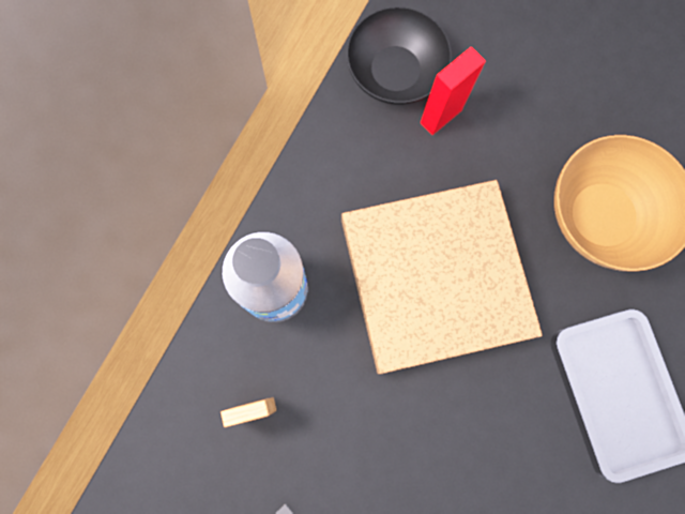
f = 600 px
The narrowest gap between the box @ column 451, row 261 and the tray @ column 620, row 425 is 0.016 m.
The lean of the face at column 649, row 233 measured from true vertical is 47°.
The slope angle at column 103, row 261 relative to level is 90°.
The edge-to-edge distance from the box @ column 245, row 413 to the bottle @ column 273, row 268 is 0.061 m.
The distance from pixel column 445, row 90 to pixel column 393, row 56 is 0.112 m.
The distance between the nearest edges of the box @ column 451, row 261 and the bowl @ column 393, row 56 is 0.083 m.
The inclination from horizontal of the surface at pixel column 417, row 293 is 0°.
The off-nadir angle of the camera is 11°.
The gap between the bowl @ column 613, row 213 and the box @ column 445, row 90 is 0.099 m.
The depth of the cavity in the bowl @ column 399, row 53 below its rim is 0.025 m.
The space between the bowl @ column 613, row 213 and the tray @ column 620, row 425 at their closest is 0.035 m.
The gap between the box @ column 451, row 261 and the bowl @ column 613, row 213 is 0.037 m.
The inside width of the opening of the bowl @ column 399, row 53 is 0.089 m.
